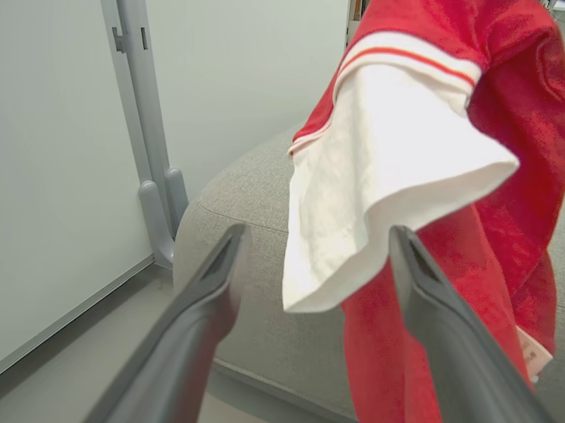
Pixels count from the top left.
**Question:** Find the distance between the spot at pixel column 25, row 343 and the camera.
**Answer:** 0.536 m

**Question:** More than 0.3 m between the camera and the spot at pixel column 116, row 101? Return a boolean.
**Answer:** true

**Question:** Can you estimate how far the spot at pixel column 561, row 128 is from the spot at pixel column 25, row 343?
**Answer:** 0.691 m

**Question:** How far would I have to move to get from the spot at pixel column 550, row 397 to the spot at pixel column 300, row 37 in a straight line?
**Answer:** 1.046 m

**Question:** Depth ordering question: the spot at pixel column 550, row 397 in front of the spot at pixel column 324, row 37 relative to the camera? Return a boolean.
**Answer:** true

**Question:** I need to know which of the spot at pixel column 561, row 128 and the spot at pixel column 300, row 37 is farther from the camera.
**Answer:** the spot at pixel column 300, row 37

